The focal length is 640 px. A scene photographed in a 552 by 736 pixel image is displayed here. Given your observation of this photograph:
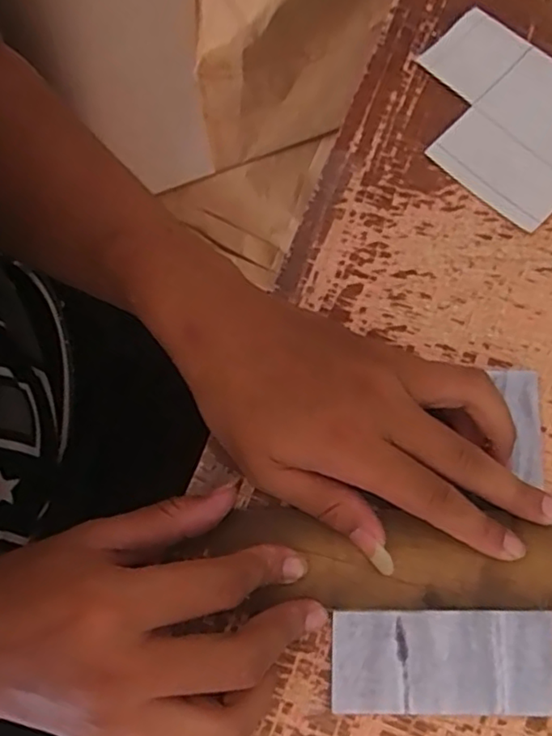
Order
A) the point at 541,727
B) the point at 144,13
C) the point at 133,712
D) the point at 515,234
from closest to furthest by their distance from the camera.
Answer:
the point at 133,712
the point at 541,727
the point at 515,234
the point at 144,13

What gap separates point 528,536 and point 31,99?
0.358 meters

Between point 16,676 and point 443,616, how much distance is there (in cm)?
18.4

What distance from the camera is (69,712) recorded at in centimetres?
24.5

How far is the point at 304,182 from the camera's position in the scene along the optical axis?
1235 millimetres

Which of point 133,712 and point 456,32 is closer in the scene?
point 133,712

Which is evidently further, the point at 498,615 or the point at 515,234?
the point at 515,234

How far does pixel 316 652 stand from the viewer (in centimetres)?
28.6

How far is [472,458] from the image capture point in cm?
28.4

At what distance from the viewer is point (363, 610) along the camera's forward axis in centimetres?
28.7

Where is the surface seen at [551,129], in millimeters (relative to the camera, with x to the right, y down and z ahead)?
(163, -137, 386)

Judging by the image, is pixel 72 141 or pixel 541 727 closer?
pixel 541 727

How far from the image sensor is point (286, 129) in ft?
3.633

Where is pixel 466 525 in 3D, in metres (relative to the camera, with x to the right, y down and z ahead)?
(0.087, 0.072, 0.278)

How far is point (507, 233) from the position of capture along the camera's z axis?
0.364 meters

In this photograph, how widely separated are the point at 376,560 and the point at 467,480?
0.056 m

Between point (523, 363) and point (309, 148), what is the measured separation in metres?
0.966

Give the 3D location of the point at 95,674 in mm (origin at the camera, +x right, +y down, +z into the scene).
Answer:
(-67, 116, 234)

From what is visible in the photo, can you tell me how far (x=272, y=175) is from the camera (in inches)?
48.77

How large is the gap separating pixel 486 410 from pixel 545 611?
0.101 m

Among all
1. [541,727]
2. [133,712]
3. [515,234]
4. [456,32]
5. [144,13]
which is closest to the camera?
[133,712]

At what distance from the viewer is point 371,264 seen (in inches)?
14.19

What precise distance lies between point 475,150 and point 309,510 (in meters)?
0.233
